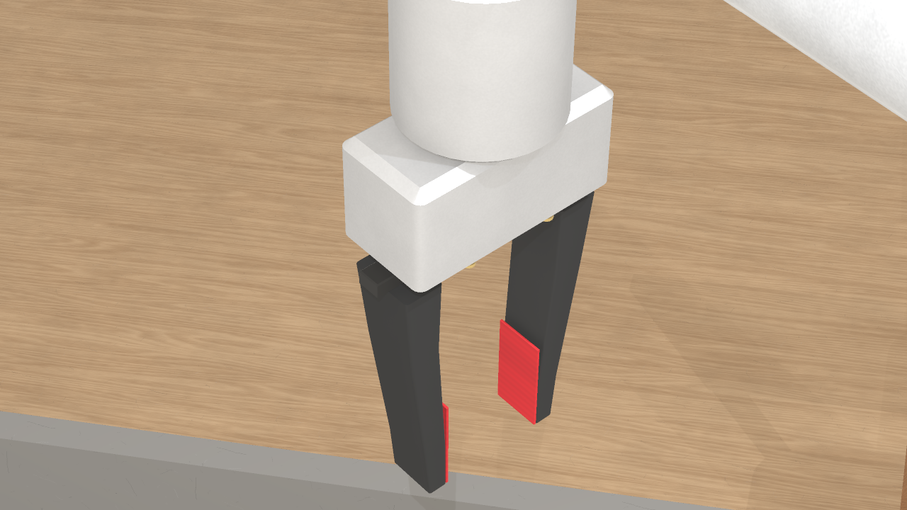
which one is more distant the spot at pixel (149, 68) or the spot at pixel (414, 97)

Farther: the spot at pixel (149, 68)

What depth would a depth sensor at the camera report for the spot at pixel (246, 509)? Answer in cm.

I'd say 110 centimetres.

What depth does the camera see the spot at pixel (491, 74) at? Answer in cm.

That's 60 centimetres.

